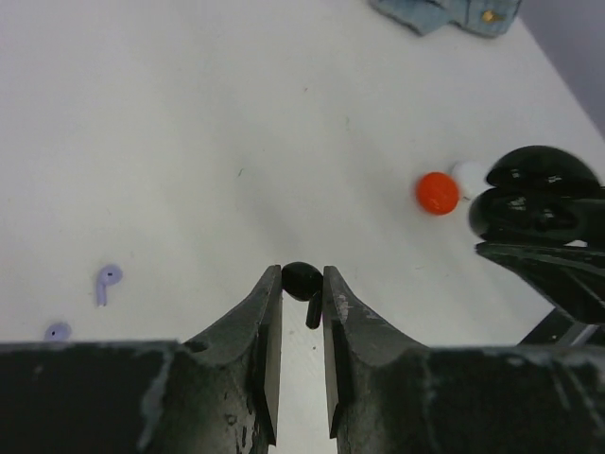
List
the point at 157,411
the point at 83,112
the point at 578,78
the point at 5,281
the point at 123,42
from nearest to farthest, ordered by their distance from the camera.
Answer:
1. the point at 157,411
2. the point at 5,281
3. the point at 83,112
4. the point at 123,42
5. the point at 578,78

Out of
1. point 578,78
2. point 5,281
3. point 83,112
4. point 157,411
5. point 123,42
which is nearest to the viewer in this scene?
point 157,411

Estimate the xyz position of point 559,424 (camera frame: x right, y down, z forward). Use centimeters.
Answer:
(2.1, 1.6, 3.0)

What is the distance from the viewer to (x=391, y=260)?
38.2 centimetres

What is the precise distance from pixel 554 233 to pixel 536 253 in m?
0.012

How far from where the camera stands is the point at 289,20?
0.424 m

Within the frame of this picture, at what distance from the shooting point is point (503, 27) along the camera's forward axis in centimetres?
49.9

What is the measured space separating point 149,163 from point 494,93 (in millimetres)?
442

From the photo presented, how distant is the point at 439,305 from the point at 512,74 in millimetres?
355

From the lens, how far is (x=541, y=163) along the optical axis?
15.8cm

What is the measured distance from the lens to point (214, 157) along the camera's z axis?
13.98 inches

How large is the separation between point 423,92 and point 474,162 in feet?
0.355

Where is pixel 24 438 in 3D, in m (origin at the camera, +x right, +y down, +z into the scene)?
(-0.023, 0.017, 0.030)

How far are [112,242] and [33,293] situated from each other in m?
0.068

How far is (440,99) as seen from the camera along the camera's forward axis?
46.0 centimetres

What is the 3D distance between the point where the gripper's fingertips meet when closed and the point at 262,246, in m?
0.201

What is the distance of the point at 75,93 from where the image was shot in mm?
334

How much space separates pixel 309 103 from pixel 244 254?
182 millimetres

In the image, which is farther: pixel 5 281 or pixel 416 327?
pixel 416 327

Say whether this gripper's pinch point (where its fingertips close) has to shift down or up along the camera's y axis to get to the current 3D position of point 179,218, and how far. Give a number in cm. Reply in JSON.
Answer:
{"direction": "up", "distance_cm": 2.6}

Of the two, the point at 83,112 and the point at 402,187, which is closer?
the point at 83,112

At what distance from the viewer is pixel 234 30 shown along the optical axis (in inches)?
15.73

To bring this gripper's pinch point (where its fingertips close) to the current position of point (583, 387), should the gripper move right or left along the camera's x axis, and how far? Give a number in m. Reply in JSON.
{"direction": "right", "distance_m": 0.027}

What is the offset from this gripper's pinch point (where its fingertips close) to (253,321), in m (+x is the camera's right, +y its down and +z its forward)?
(-0.011, 0.004, -0.059)

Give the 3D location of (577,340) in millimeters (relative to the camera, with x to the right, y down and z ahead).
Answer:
(306, 129, 415)

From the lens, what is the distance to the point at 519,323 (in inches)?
16.08

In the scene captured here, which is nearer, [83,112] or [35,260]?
[35,260]
